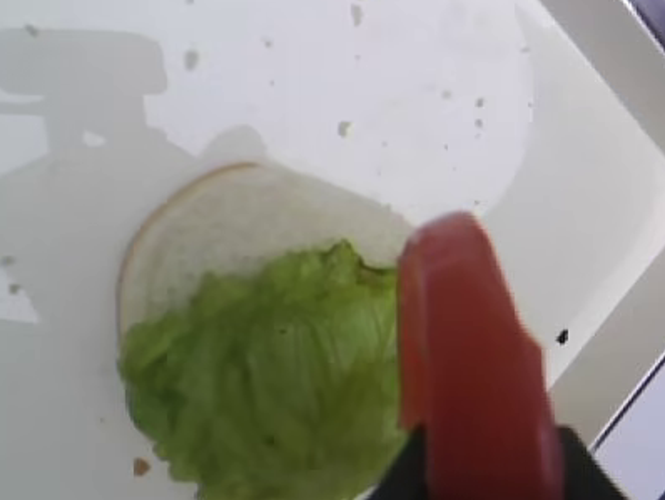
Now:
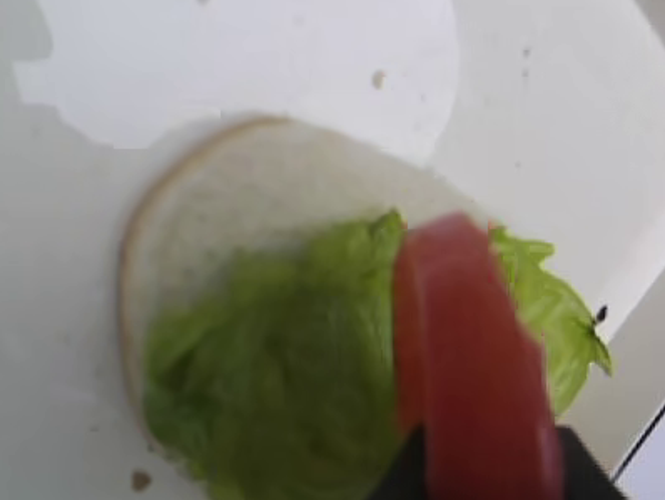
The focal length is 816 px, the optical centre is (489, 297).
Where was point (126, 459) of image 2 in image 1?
[128, 448]
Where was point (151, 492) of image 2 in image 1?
[149, 477]
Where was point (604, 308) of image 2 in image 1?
[564, 332]
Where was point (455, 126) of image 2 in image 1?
[414, 169]
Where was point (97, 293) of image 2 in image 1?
[102, 308]
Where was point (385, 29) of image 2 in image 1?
[348, 88]
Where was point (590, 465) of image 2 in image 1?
on the gripper
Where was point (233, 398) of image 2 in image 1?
[194, 394]
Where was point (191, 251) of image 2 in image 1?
[172, 274]
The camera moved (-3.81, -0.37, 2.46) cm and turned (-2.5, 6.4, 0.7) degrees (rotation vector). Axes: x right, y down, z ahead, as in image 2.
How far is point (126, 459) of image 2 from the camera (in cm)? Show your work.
Match in image 1: (128, 448)
Lens distortion: small
Corrected for the turn = (128, 448) rotated by (2.5, -6.4, -0.7) degrees = (18, 424)
Shift in x = 18 - 126 = -108 px
Pixels from centre = 18 - 489 = -471 px
Depth = (focal length * move right - pixels from centre * move ahead) / shift = (816 * (-3.81) - (-471) * 2.46) / (-108) = (-3108.96 - (-1158.66)) / (-108) = -1950.3 / (-108) = 18.1 cm
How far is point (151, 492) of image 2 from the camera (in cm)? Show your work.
Match in image 1: (149, 477)
Lens distortion: small
Corrected for the turn = (149, 477) rotated by (2.5, -6.4, -0.7) degrees = (42, 454)
Shift in x = 42 - 151 = -109 px
Pixels from centre = 42 - 489 = -447 px
Depth = (focal length * move right - pixels from centre * move ahead) / shift = (816 * (-3.81) - (-447) * 2.46) / (-109) = (-3108.96 - (-1099.62)) / (-109) = -2009.34 / (-109) = 18.4 cm
